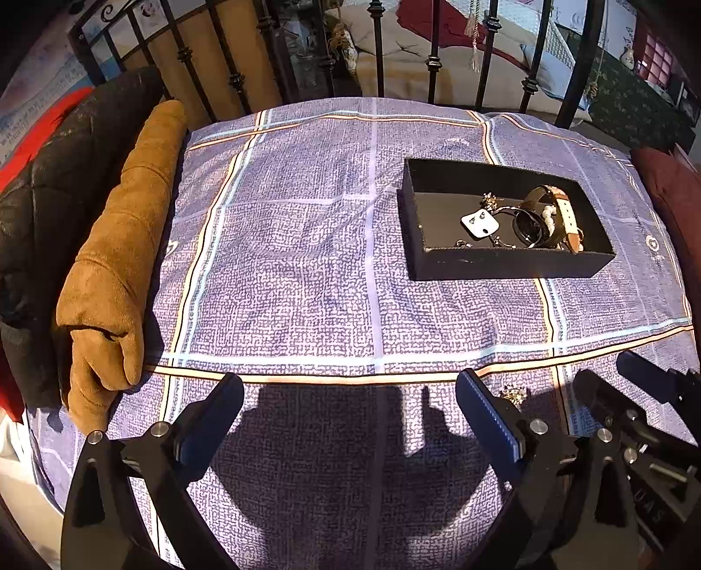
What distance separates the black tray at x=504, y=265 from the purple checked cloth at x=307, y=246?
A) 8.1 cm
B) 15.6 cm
B

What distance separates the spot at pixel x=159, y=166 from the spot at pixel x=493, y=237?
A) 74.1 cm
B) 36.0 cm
B

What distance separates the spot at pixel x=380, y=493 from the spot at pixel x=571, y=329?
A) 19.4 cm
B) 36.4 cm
A

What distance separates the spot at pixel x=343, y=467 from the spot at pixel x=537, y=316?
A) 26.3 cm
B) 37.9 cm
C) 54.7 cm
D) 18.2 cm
D

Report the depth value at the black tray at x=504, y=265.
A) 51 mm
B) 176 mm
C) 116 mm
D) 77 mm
B

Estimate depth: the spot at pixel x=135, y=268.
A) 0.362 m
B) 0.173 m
B

